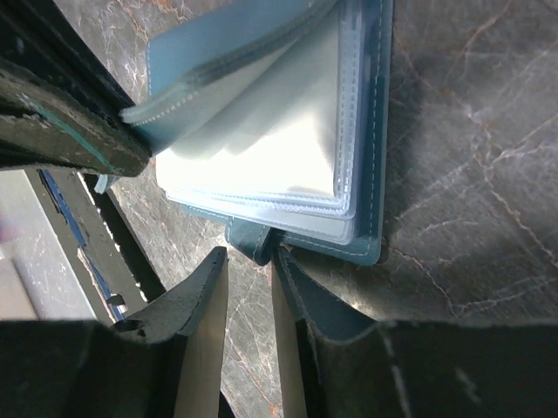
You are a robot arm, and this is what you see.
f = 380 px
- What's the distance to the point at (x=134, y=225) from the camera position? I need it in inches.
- It's 9.6 in away.
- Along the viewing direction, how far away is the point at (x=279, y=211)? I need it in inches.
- About 4.8 in.
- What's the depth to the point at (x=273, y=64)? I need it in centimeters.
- Its depth is about 11.2 cm.
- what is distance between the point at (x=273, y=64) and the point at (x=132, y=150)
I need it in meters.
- Just about 0.048 m.
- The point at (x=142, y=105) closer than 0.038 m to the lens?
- no
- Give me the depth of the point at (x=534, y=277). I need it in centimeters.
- It's about 9.7 cm away.
